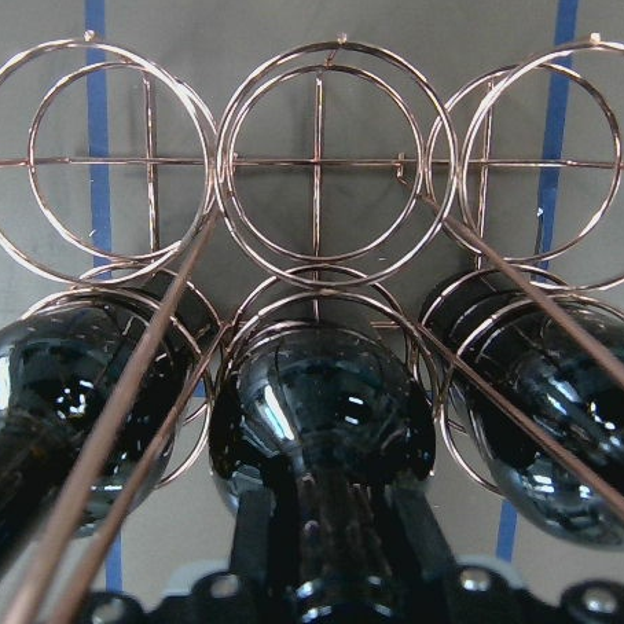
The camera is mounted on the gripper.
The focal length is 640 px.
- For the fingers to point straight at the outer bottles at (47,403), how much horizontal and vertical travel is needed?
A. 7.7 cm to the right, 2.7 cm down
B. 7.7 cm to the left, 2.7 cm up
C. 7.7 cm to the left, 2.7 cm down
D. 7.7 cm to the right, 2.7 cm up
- B
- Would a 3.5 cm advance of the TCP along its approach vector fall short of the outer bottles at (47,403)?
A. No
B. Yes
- A
